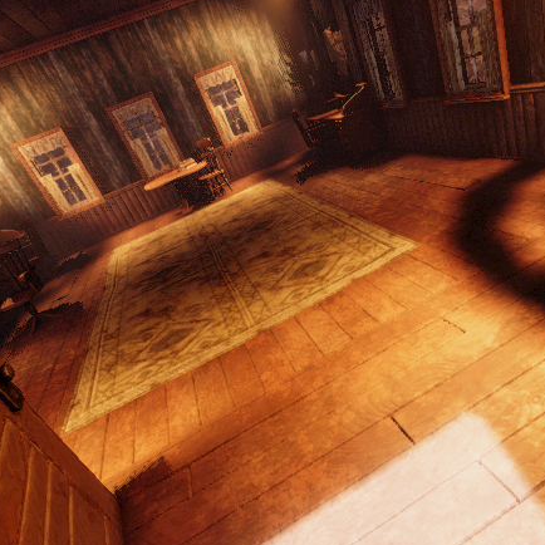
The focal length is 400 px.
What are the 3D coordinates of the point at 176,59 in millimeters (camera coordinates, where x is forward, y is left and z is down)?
(9083, 2062, -4685)

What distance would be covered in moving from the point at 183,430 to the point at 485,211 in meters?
3.40

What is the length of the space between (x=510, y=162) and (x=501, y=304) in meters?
2.87

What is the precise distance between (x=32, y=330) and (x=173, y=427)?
3.94 m

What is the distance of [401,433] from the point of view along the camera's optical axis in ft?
7.00

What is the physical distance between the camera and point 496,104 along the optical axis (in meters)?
4.55

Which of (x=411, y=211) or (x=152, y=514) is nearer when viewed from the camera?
(x=152, y=514)

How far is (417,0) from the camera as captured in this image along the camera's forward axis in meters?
5.06

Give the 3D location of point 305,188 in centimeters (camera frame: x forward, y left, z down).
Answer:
(709, -62, -148)

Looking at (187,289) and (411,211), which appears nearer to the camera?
(411,211)

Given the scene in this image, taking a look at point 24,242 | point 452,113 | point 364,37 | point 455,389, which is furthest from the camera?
point 24,242

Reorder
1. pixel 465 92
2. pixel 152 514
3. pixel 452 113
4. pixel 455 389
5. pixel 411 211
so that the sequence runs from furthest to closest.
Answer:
pixel 452 113
pixel 465 92
pixel 411 211
pixel 152 514
pixel 455 389

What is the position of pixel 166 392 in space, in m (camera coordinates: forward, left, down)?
(3.39, 0.85, 0.98)

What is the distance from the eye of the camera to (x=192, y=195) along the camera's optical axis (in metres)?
9.08

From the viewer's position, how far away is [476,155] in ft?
17.2

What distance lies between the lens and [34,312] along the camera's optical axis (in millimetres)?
6110

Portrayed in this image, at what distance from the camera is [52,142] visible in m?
8.96

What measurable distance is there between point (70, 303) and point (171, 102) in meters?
5.23

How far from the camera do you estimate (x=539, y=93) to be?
3964mm

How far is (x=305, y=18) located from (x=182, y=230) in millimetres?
5030

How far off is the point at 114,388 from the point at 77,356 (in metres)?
1.28

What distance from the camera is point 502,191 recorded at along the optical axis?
408 cm
